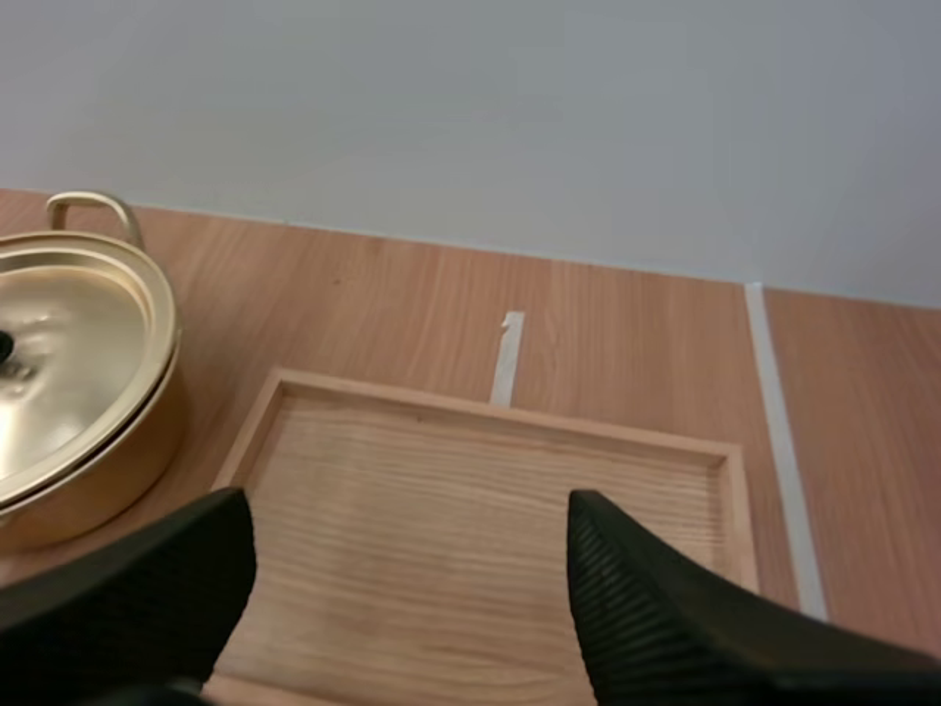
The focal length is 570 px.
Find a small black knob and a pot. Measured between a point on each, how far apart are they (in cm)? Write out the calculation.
Small black knob: at (5, 337), depth ≈ 26.4 cm
Pot: at (93, 396), depth ≈ 25.4 cm
Offset across the image ≈ 5.5 cm
Depth offset = 26.4 - 25.4 = 1.0 cm
Total distance = sqrt(offset across the image^2 + depth offset^2) = sqrt(5.5^2 + 1.0^2) = 5.6 cm
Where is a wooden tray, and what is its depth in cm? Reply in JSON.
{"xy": [409, 508], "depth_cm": 29.0}
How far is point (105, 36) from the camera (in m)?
0.343
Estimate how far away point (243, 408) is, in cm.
33.6
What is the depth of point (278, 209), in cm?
42.9
